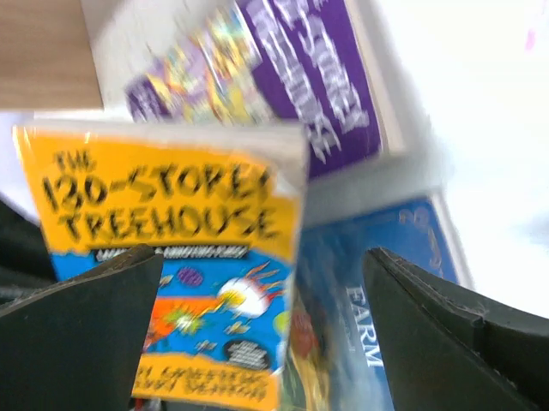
[INFO] nearest pick (pixel (338,189), pixel (194,319)): Pixel (194,319).
[INFO] pixel (211,292) depth from viewpoint: 197 mm.
[INFO] depth reading for pixel (501,335): 65 mm.
[INFO] more distant: pixel (33,130) or pixel (21,324): Pixel (33,130).
[INFO] pixel (120,181) camera distance: 165 mm.
[INFO] est. distance pixel (338,189) to pixel (194,319): 120 mm.
[INFO] est. distance pixel (501,335) to pixel (211,292): 153 mm.
[INFO] pixel (33,130) to pixel (21,324) straight line: 117 mm.
